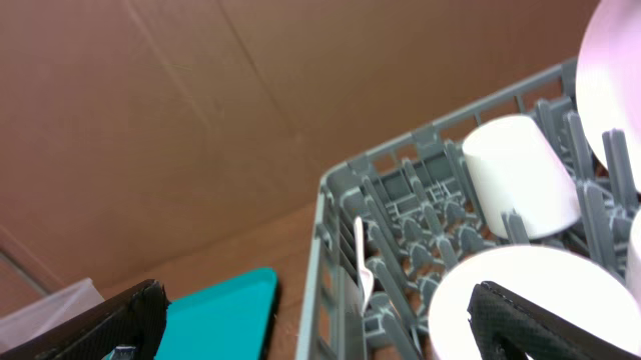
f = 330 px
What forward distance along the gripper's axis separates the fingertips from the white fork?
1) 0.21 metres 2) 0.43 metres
1
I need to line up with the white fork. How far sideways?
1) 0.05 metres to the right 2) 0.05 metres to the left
1
